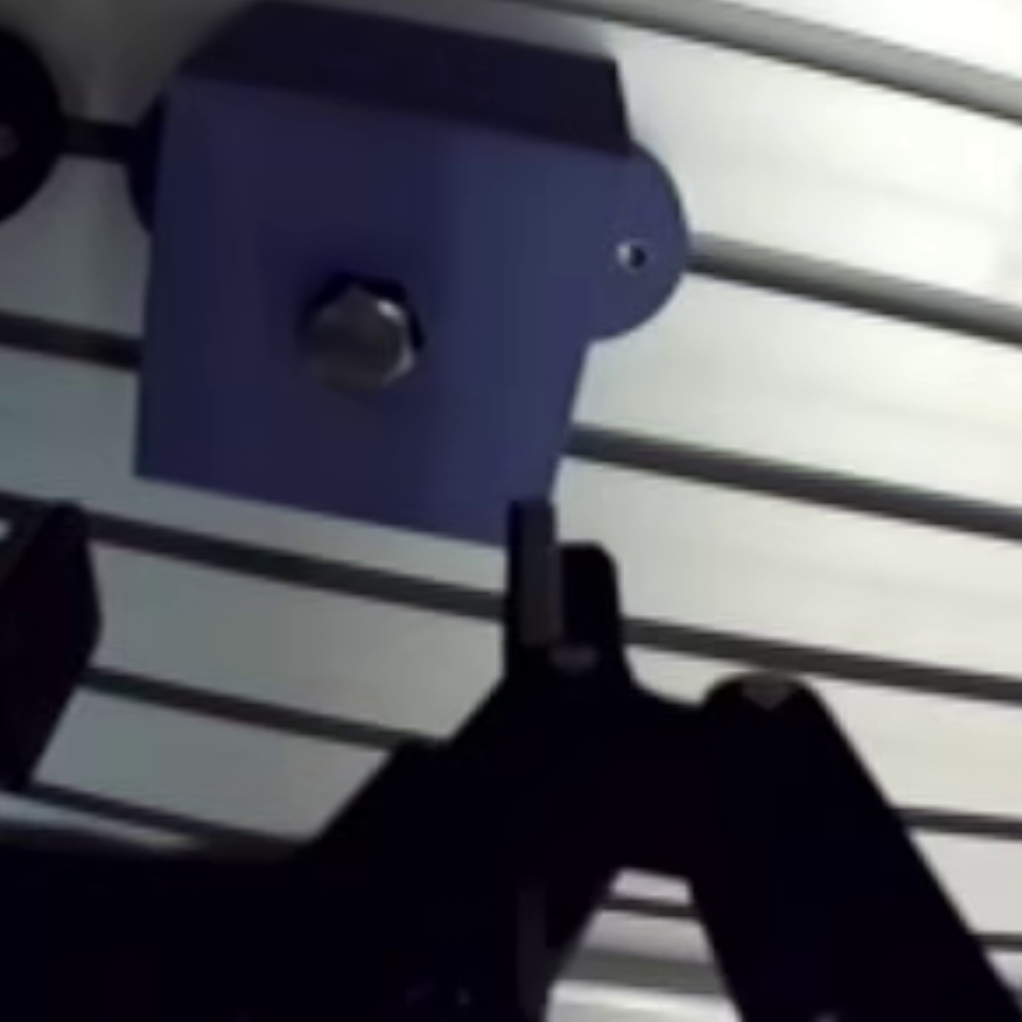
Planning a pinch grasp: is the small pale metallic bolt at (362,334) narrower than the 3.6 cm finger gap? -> Yes.
